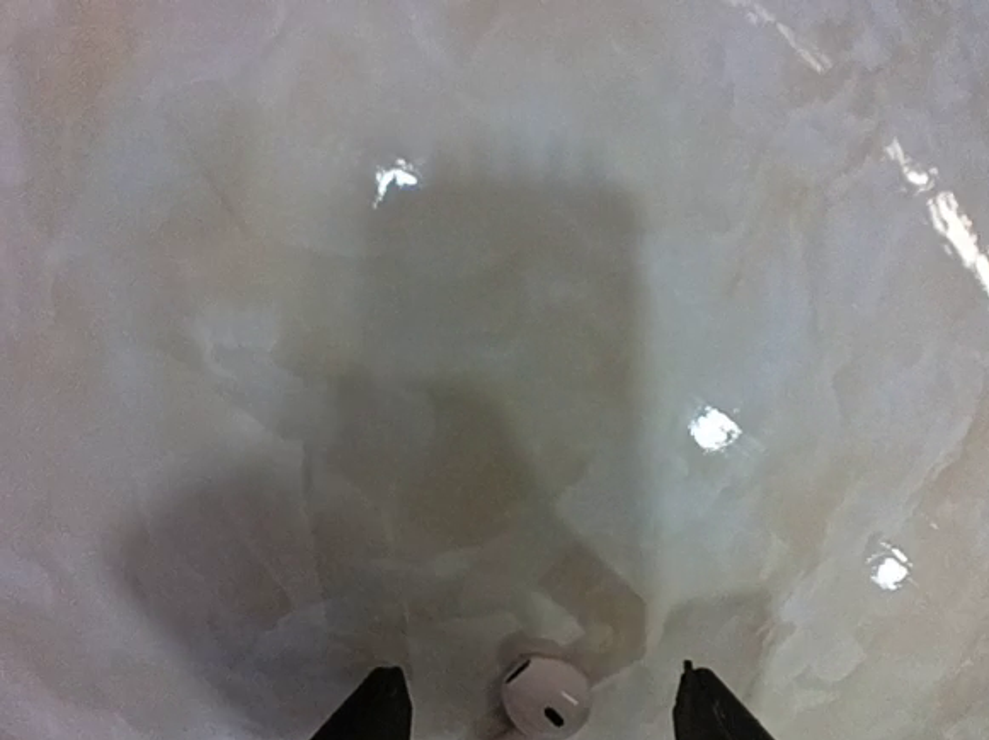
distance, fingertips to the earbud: 3 millimetres
